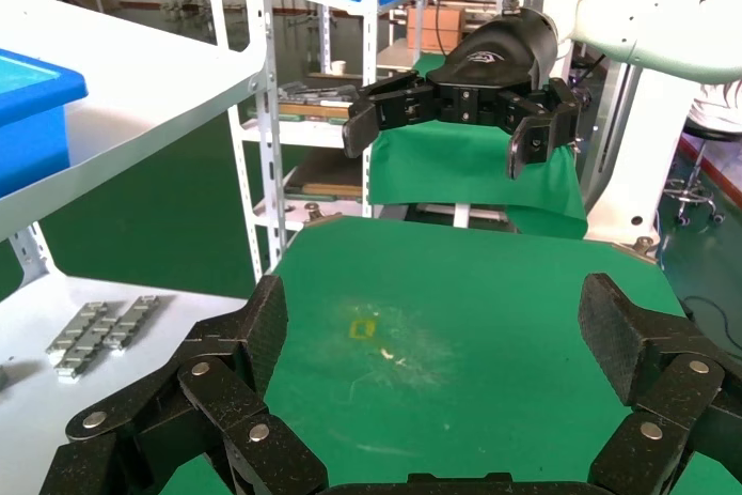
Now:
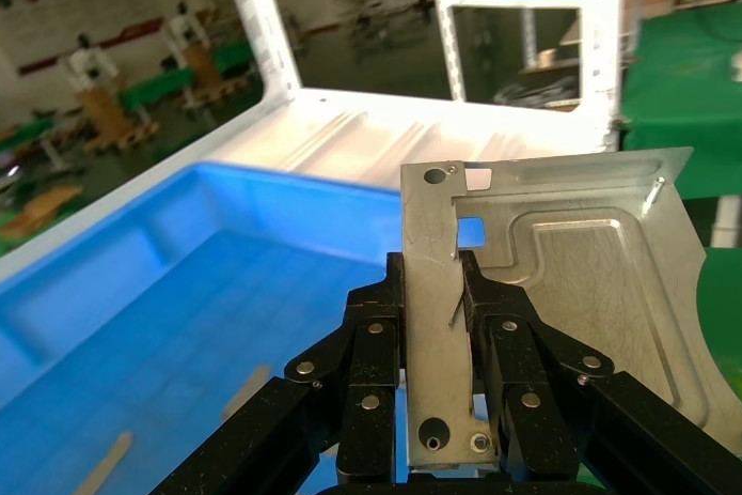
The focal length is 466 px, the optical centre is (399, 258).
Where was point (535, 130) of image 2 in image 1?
[188, 57]
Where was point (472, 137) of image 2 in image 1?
[116, 49]
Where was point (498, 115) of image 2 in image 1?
[156, 38]
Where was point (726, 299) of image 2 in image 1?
[386, 259]
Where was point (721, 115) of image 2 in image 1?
[450, 131]
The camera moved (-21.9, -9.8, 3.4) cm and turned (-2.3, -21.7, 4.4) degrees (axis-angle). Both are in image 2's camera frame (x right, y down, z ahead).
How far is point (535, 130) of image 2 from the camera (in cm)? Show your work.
Match in image 1: (188, 57)
Lens distortion: small
With the camera's turn undone = (188, 57) rotated by (2.3, 21.7, -4.4) degrees = (362, 64)
Parallax in x = 362 - 535 = -173 px
Pixels from centre = 362 - 399 = -37 px
Depth = (focal length * move right - pixels from centre * move ahead) / parallax = (466 * (-21.9) - (-37) * 3.4) / (-173) = (-10205.4 - (-125.8)) / (-173) = -10079.6 / (-173) = 58.3 cm
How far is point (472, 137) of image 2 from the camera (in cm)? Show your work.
Match in image 1: (116, 49)
Lens distortion: small
With the camera's turn undone = (116, 49) rotated by (2.3, 21.7, -4.4) degrees = (304, 71)
Parallax in x = 304 - 472 = -168 px
Pixels from centre = 304 - 399 = -95 px
Depth = (focal length * move right - pixels from centre * move ahead) / parallax = (466 * (-21.9) - (-95) * 3.4) / (-168) = (-10205.4 - (-323)) / (-168) = -9882.4 / (-168) = 58.8 cm
